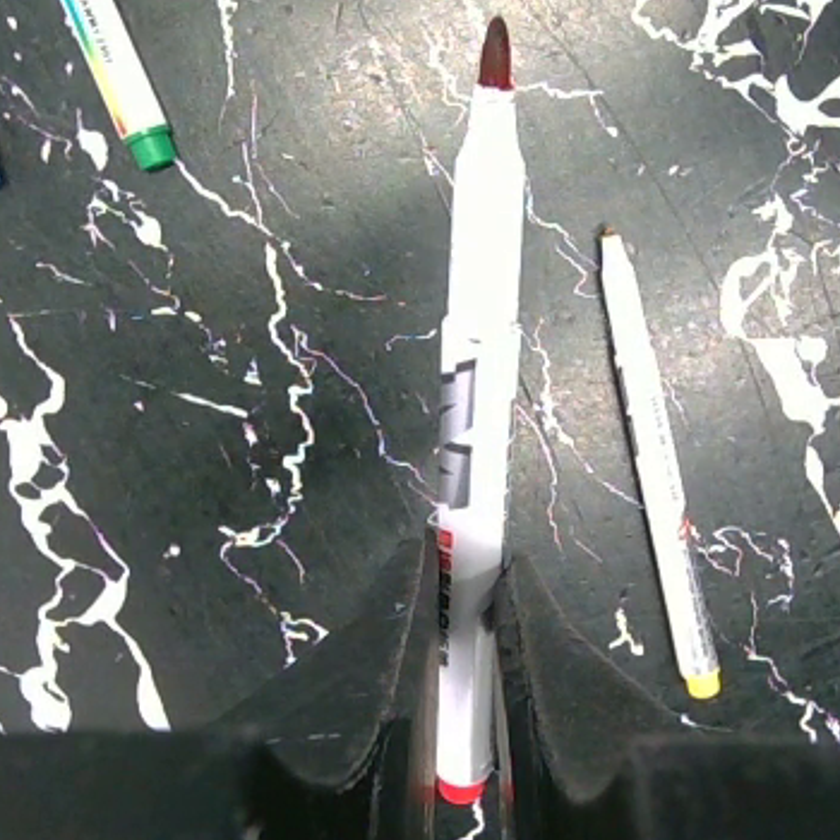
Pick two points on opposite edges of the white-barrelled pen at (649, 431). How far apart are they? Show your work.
Real size: about 12.8 cm
Edge pixels: (609, 230), (703, 696)
Apparent size = sqrt((703 - 609)^2 + (696 - 230)^2) = 475 px
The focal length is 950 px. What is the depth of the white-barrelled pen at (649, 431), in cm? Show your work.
Depth = focal length * real size / apparent size = 950 * 12.8 / 475 = 25.6 cm
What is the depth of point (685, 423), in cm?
24.7
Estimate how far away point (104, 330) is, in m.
0.23
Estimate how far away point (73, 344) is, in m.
0.23
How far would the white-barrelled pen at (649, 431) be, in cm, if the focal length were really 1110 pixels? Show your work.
Depth = focal length * real size / apparent size = 1110 * 12.8 / 475 = 29.9 cm
